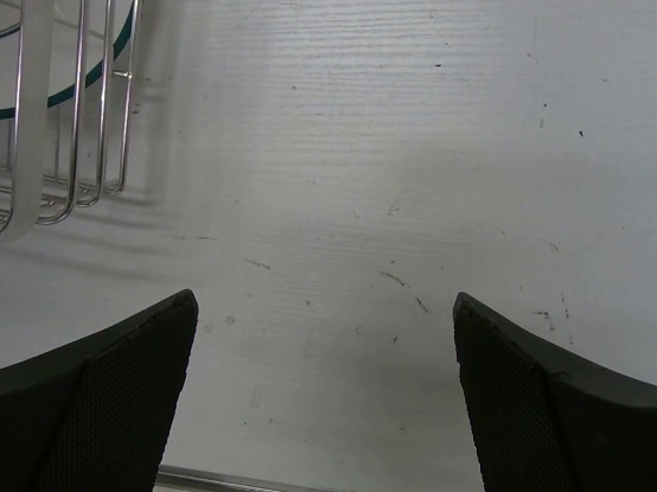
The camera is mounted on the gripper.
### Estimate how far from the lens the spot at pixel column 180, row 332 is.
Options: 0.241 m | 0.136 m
0.136 m

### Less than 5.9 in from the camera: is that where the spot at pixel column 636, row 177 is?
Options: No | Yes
No

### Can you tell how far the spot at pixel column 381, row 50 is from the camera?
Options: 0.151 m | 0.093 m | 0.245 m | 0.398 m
0.245 m

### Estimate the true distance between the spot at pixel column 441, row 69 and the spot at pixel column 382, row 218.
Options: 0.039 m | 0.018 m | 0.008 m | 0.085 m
0.085 m

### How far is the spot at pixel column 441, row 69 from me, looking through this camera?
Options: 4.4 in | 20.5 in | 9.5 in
9.5 in

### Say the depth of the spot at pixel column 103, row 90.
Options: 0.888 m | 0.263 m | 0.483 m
0.263 m

